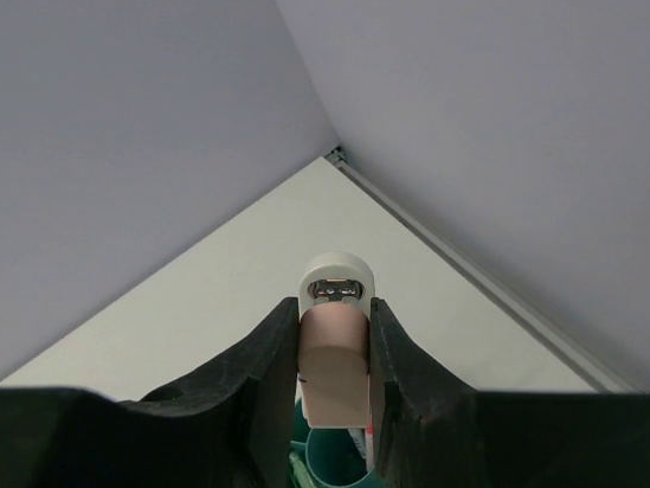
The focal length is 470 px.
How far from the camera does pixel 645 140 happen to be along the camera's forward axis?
25.9 cm

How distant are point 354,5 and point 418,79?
10.1 cm

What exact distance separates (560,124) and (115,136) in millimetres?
555

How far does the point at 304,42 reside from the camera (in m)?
0.651

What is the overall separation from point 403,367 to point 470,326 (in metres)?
0.441

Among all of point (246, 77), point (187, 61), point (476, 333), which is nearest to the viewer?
point (476, 333)

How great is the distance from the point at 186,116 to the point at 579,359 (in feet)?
1.911

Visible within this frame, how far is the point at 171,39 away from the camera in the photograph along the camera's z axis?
0.609 metres

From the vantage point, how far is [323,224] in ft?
2.272

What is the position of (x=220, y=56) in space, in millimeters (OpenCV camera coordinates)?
(-143, -258, 648)

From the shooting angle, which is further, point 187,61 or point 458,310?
point 187,61

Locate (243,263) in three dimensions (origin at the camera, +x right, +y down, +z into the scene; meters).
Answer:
(-0.121, 0.029, 0.704)

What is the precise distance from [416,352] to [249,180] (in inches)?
27.67

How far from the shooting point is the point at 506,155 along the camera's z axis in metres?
0.394

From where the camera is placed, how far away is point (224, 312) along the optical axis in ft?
2.150

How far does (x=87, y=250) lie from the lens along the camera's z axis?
707mm

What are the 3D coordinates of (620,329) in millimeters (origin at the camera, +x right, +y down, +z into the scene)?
(268, 78, 401)

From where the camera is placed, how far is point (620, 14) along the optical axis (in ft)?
0.745

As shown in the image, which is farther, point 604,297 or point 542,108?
point 604,297

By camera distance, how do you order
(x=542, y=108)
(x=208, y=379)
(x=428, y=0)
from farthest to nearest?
1. (x=428, y=0)
2. (x=542, y=108)
3. (x=208, y=379)

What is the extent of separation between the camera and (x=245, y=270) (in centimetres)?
69.3

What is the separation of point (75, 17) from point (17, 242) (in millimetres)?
309

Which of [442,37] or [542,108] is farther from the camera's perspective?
[442,37]
